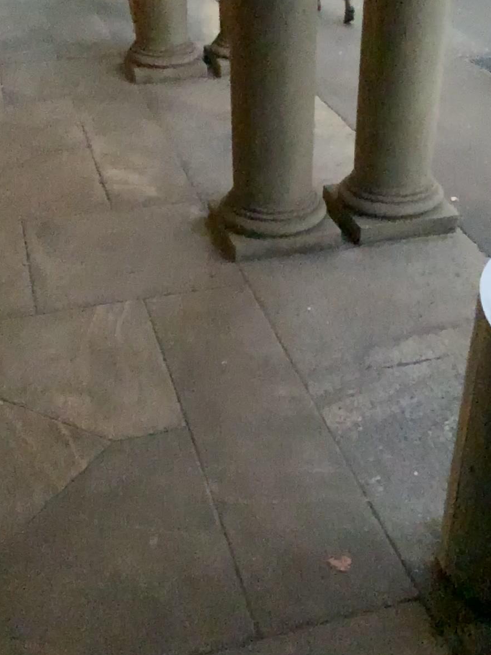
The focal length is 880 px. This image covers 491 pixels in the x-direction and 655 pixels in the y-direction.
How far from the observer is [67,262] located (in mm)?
4414

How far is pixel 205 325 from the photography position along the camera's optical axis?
3941mm

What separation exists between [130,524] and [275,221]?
1.99 metres

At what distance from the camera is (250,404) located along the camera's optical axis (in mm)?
3462

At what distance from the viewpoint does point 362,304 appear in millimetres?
4087

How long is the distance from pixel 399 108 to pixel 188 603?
2.70 metres

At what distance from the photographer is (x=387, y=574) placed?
108 inches

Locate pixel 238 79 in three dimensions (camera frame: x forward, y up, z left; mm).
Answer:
(4158, 1178, 34)

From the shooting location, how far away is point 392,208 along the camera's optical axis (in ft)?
15.1

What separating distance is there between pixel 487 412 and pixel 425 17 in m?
2.44

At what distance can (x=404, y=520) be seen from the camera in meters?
2.94

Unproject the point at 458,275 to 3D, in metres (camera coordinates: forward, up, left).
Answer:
(4.32, 0.26, -1.05)

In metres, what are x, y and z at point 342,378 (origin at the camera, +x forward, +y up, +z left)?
(3.59, -0.21, -0.40)

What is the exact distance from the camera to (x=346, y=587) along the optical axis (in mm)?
2713

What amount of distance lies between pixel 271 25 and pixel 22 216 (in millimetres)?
1772

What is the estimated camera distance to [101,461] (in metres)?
3.19

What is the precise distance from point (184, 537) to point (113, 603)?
0.33 metres
